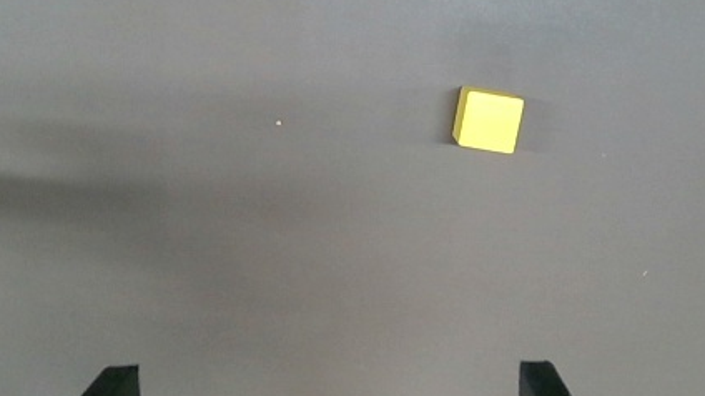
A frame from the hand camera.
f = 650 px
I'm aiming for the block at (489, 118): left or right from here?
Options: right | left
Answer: right
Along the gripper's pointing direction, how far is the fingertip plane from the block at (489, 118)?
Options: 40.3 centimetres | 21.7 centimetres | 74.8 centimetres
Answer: 40.3 centimetres
